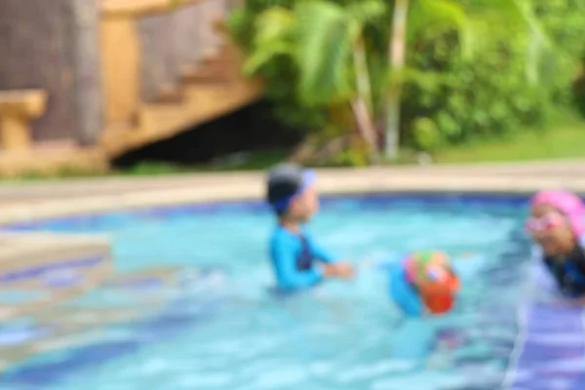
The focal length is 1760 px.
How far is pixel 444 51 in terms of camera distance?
2092 cm

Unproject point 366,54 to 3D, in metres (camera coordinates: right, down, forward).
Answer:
(0.87, -1.67, 20.86)

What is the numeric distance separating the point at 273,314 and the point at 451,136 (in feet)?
39.8

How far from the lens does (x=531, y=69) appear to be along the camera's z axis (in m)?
18.4

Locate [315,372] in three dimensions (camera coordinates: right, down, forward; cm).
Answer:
(10, 77, 764)

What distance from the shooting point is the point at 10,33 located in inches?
842

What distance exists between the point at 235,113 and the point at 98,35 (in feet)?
11.9

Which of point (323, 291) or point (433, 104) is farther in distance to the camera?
point (433, 104)

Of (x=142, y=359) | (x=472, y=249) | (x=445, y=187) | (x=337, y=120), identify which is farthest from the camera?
(x=337, y=120)

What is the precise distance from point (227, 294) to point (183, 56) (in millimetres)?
12823

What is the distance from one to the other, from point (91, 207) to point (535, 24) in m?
6.50

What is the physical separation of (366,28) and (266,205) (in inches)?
224

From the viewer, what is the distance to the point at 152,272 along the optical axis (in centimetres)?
1170

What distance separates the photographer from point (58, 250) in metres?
9.13

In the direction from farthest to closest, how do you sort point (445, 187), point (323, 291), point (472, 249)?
point (445, 187) > point (472, 249) > point (323, 291)

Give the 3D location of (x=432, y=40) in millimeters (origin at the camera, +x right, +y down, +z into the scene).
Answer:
(1668, -1843, 20951)

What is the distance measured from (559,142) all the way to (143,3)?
5531 millimetres

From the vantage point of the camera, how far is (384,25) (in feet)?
66.5

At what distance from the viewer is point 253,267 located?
11.9 meters

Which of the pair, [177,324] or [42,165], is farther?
[42,165]

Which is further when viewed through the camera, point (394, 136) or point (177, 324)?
point (394, 136)

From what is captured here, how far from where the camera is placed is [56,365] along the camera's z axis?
783cm

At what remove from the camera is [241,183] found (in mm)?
16100
